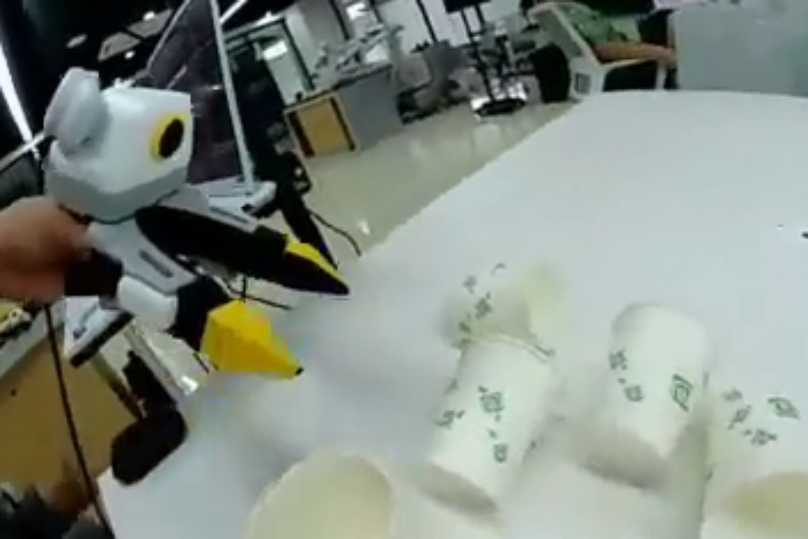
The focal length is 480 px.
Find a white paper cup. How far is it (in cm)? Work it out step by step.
Position in the image: (492, 413)
Edges: (443, 399), (533, 441)
Span in pixels = √((533 - 443)² + (441 - 399)²) = 99 px
Physical span ≈ 5.6 cm
Depth = focal length · physical span / span in pixels = 480 · 5.6 / 99 = 27.2 cm
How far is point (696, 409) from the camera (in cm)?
22.2
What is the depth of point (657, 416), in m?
0.212
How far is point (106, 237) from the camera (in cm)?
21.0
